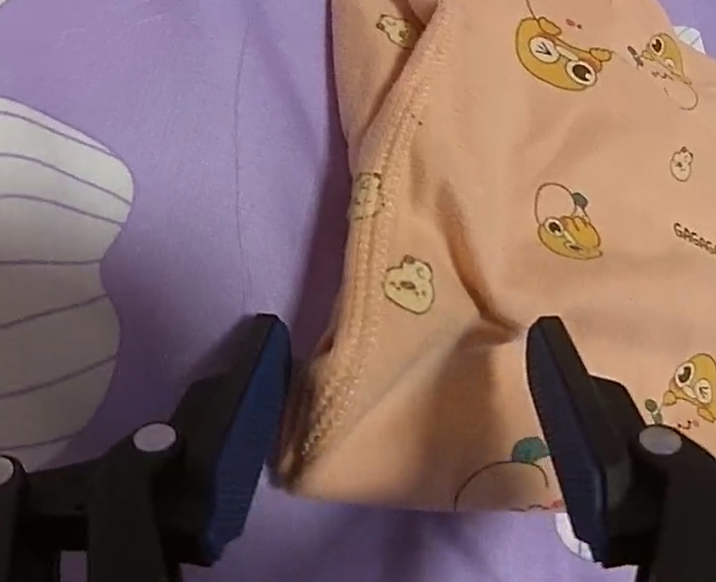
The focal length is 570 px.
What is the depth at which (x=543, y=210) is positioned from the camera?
15.3cm

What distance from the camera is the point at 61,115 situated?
11.3cm

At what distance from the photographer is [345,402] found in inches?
4.62

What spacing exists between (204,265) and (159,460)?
0.055 m

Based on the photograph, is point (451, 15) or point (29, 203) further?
point (451, 15)

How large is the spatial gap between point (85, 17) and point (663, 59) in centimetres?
22.3

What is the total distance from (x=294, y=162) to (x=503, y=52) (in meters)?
0.077

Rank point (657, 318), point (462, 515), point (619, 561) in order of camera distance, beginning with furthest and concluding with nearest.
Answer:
point (657, 318)
point (462, 515)
point (619, 561)

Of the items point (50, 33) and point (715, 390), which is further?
point (715, 390)

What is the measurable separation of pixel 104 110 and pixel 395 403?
0.305 ft

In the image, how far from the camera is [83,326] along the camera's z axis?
0.349ft

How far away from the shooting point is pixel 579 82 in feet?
0.569

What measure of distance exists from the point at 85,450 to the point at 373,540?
66 millimetres

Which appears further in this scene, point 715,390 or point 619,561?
point 715,390

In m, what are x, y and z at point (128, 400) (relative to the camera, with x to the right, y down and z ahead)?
(-0.046, 0.024, 0.108)

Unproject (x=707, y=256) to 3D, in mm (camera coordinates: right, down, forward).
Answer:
(127, -8, 181)

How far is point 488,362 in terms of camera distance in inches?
5.25

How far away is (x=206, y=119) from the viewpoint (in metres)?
0.129

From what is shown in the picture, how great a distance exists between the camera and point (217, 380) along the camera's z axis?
0.096 meters

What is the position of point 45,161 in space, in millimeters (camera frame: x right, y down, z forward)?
(-69, -25, 108)

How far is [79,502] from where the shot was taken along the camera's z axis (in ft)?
0.245

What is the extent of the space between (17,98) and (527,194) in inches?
5.30

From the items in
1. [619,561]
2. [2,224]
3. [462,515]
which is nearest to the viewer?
[619,561]
